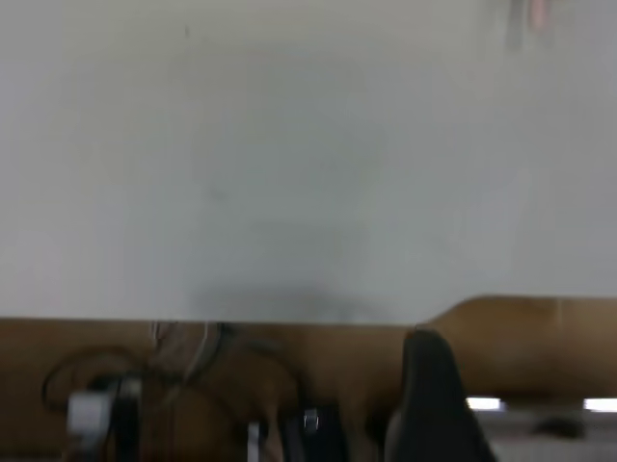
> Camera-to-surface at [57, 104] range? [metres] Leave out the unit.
0.483
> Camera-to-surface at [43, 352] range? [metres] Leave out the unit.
1.231
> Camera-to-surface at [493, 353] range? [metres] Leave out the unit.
1.190
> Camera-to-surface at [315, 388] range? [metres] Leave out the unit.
1.197
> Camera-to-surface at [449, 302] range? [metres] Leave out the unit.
0.459
